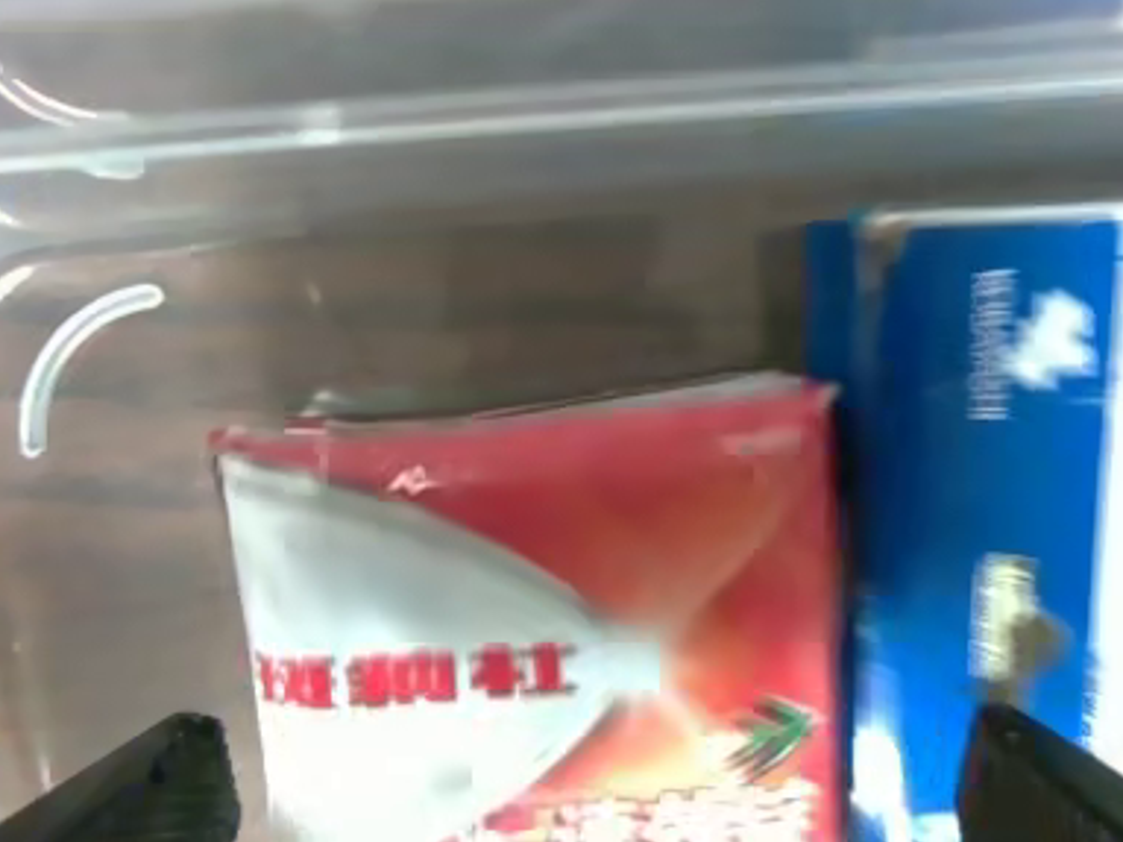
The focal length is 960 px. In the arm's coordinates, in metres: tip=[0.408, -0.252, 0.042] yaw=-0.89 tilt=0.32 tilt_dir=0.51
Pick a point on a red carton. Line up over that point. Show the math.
Red carton: at (543, 579)
Where the gripper would land: (562, 721)
Error right in the picture ≈ -0.002 m
Error up in the picture ≈ 0.015 m
Picture right, in the arm's axes = (cos(yaw), sin(yaw)) = (cos(-0.89), sin(-0.89)) = (0.629, -0.777)
Picture up, in the arm's axes = (-sin(yaw), cos(yaw)) = (0.777, 0.629)
Move = error right * picture right + error up * picture up = -0.002 * (0.629, -0.777) + 0.015 * (0.777, 0.629) = (0.010, 0.011) m
Goal = tip + move = (0.408, -0.252) + (0.010, 0.011) = (0.418, -0.241) m
Length of the move = sqrt(0.010^2 + 0.011^2) = 0.015 m
Already lined up (within 0.02 m)? 0.015 < 0.02, so yes
